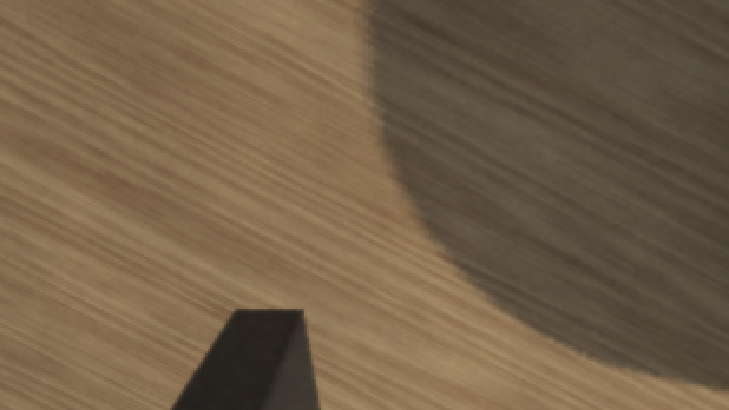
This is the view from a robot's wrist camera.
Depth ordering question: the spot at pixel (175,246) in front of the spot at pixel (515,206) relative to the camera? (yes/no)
no
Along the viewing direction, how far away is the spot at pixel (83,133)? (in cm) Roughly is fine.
Roughly 26 cm.
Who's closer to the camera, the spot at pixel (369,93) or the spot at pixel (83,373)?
It looks like the spot at pixel (369,93) is nearer.
